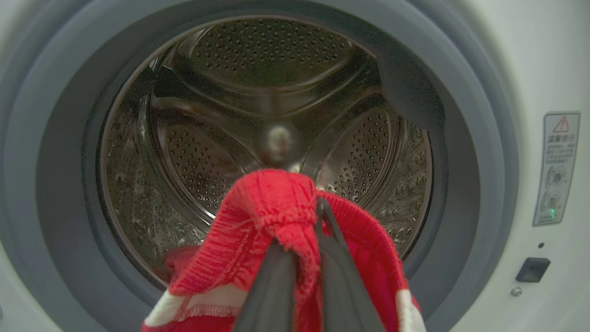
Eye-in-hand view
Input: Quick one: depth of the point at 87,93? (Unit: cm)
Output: 15.0 centimeters
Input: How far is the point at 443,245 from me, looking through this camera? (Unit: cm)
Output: 19.4 centimeters
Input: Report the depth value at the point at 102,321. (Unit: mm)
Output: 182 millimeters
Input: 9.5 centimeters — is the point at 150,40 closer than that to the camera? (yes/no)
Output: no
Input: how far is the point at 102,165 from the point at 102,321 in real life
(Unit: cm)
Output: 11.9 centimeters
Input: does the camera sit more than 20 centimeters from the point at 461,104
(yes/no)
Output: no
